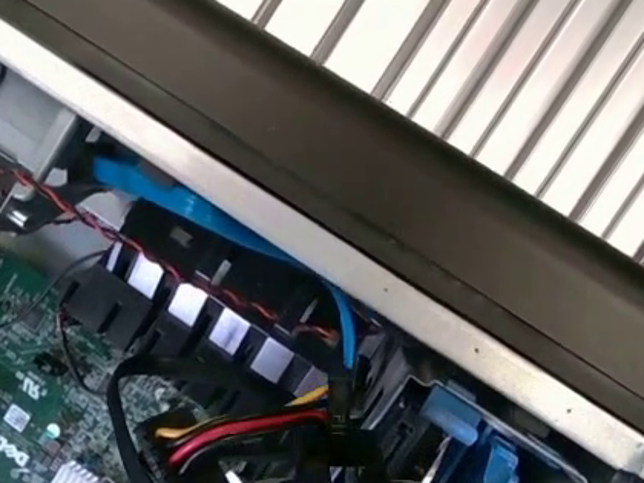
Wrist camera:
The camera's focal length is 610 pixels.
Query: So how far away from us is pixel <29, 322> in this picture? Spell it out.
Result: Three hundred twenty-nine millimetres.
Query: How far away does pixel <635, 88> sit from the point where this was shot? Spell it out.
Result: Three hundred thirty-four millimetres.
Query: What distance separates pixel <36, 275> from the camera? Spell it out.
Result: Three hundred thirty millimetres.
Query: How far apart, point to point, are pixel <36, 275> and pixel <614, 325>? Spell it out.
Result: Two hundred ninety-three millimetres.
Query: Please tell me the depth of pixel <614, 325> as seen from the camera. Spell it out.
Result: One hundred fifty-five millimetres.
Query: the depth at pixel <316, 293>? Spell it out.
Result: Two hundred twenty-seven millimetres.
